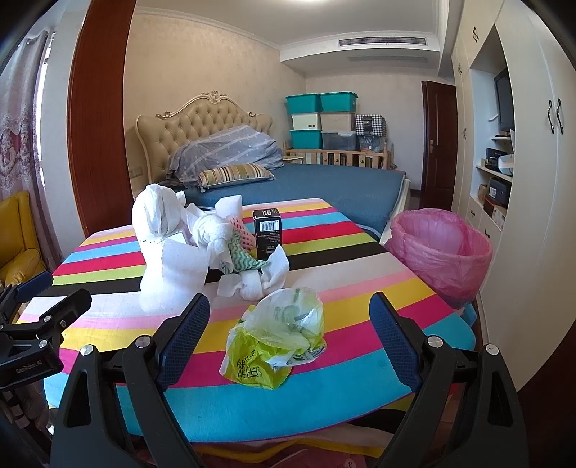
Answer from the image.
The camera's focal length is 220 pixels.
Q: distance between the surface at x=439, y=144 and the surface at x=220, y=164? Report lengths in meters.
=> 3.42m
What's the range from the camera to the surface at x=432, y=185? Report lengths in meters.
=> 3.21m
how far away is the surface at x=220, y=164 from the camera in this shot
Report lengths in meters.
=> 1.88m
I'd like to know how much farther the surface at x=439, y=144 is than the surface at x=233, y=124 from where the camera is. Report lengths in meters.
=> 0.38m
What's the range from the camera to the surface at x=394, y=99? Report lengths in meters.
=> 3.12m
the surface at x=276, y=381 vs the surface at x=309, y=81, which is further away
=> The surface at x=309, y=81
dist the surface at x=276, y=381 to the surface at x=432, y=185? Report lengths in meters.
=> 4.06m
